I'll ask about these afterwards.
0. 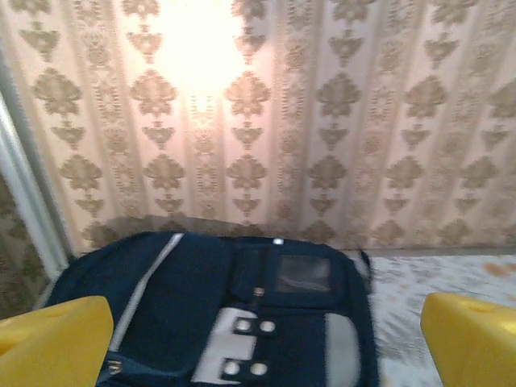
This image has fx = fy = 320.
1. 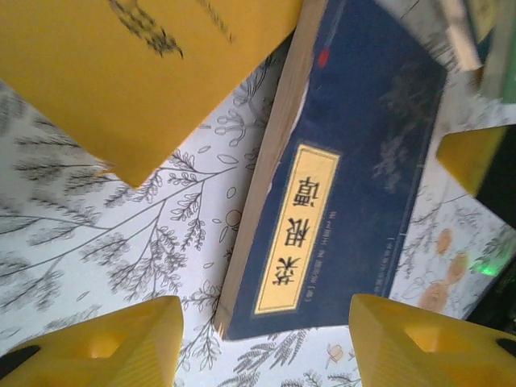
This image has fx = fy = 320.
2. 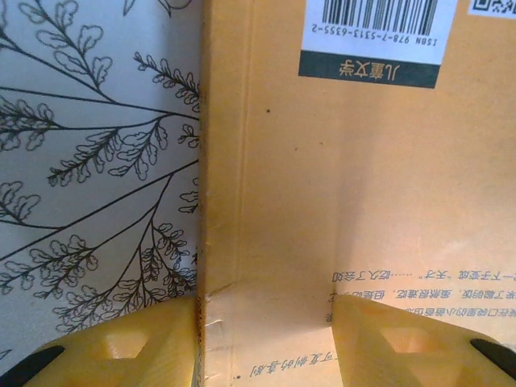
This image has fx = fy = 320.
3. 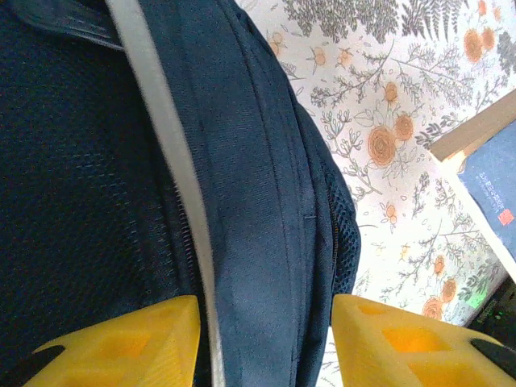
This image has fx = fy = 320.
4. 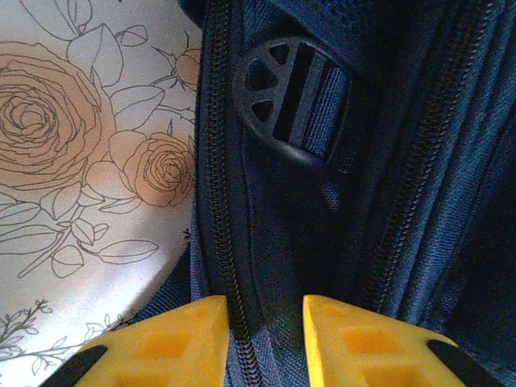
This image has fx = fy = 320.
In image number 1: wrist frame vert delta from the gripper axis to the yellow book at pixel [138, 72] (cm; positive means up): +6.1
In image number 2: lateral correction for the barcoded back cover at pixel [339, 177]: right
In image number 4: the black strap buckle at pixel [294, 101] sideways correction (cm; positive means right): +0.9
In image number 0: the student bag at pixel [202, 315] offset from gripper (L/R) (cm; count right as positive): -7.9
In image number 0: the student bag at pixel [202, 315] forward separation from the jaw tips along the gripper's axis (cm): 23.3
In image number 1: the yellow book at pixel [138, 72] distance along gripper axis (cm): 5.7
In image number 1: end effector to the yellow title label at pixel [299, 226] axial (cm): 7.4
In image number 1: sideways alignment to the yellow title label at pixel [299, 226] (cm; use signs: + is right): +1.9
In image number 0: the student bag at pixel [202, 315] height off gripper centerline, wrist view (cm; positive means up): -25.4
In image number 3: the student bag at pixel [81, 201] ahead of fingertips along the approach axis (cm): 0.9
